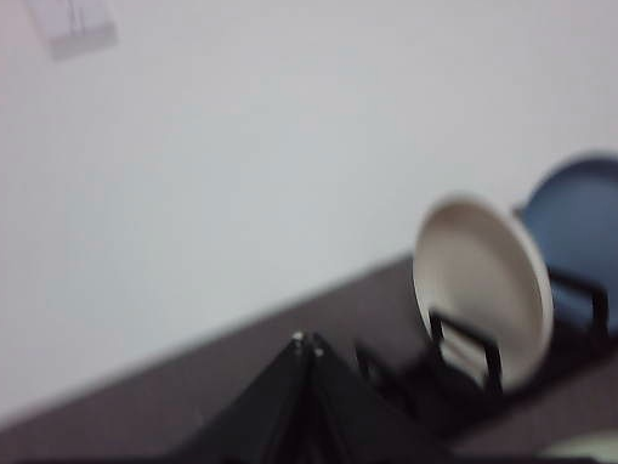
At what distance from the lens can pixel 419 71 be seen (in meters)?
0.886

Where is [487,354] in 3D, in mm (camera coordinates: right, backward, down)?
(171, -529, 117)

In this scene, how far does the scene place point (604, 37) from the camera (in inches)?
39.78

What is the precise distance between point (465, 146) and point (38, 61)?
66.6 cm

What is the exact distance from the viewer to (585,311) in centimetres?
59.6

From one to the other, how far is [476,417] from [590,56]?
77.9 centimetres

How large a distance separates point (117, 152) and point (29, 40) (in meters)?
0.162

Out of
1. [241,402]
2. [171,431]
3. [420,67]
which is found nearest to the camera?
[241,402]

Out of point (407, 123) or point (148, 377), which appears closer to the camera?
point (148, 377)

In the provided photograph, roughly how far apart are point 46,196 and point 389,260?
0.536m

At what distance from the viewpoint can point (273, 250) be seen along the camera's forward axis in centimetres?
86.6

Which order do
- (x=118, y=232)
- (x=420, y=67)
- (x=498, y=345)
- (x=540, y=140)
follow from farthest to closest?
(x=540, y=140), (x=420, y=67), (x=118, y=232), (x=498, y=345)

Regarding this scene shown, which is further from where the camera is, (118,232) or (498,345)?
(118,232)

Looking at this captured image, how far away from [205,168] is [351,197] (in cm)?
24.6

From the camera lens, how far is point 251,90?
78.9cm

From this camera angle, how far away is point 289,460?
101 millimetres

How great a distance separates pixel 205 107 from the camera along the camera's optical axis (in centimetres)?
77.0

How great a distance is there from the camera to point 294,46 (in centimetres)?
79.7

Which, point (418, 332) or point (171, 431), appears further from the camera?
point (418, 332)

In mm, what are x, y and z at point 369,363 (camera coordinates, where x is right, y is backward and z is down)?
(63, -566, 136)

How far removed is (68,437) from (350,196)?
52.9 cm

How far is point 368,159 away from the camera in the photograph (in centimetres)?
89.6

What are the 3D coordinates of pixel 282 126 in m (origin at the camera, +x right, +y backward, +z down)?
(-0.040, -0.821, -0.156)
